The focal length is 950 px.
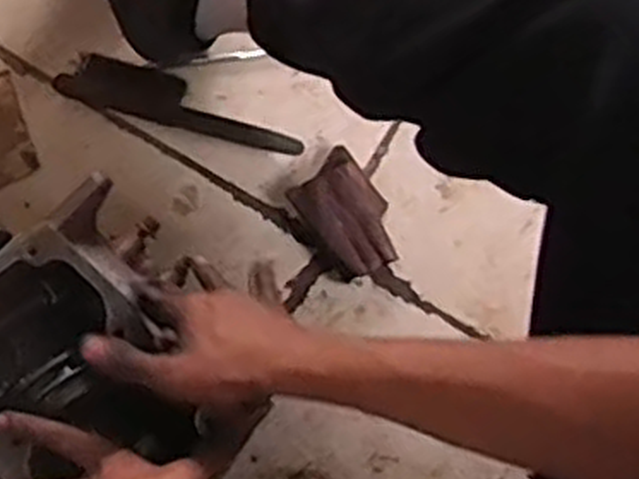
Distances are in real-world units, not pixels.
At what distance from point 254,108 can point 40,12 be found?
22.8 centimetres

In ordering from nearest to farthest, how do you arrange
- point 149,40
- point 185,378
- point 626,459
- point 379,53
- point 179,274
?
point 626,459 → point 185,378 → point 379,53 → point 179,274 → point 149,40

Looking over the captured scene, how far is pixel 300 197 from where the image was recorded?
0.874 meters

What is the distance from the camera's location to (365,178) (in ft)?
2.912

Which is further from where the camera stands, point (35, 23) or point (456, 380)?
point (35, 23)

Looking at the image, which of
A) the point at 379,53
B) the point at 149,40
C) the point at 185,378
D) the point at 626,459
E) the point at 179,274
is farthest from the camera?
the point at 149,40

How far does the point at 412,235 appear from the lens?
896mm

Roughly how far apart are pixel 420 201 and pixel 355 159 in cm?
7.2

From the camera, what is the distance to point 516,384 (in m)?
0.493

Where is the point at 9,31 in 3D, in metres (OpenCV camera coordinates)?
(-0.300, -0.201, 0.904)

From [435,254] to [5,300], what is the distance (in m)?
0.395

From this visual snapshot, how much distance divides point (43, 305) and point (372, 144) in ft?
1.157

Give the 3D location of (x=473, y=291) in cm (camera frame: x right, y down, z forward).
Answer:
(14.1, 4.8, 88.6)

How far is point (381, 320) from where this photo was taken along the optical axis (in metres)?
0.861

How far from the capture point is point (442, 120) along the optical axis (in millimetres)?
645

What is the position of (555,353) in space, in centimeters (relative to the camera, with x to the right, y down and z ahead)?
(12.0, 5.8, 49.3)

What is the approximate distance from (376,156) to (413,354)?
1.323ft

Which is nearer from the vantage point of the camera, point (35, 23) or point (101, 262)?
point (101, 262)

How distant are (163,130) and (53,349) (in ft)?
0.916

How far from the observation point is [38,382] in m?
0.674

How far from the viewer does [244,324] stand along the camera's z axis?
58.1cm

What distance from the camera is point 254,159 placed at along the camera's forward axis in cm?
89.0

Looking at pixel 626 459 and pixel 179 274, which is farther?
pixel 179 274
